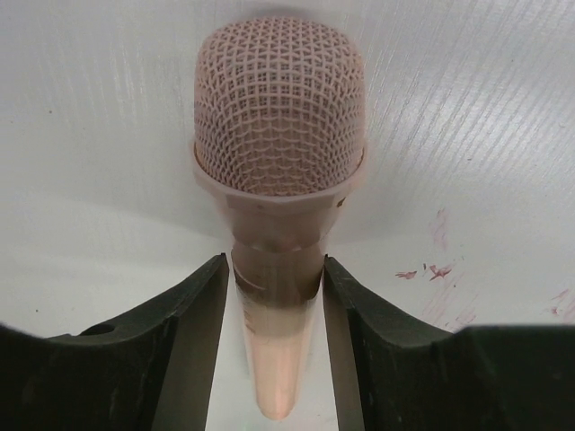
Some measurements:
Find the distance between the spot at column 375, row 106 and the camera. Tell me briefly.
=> Somewhere near 117 millimeters.
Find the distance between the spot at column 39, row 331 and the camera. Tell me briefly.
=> Somewhere near 226 millimeters.
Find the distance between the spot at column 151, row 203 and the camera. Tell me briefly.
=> Somewhere near 149 millimeters.
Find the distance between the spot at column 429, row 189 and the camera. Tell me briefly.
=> Somewhere near 138 millimeters.
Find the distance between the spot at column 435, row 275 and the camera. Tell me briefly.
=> Somewhere near 171 millimeters.
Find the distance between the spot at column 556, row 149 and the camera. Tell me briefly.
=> Somewhere near 124 millimeters.
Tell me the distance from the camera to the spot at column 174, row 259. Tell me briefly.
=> That's 172 millimeters.
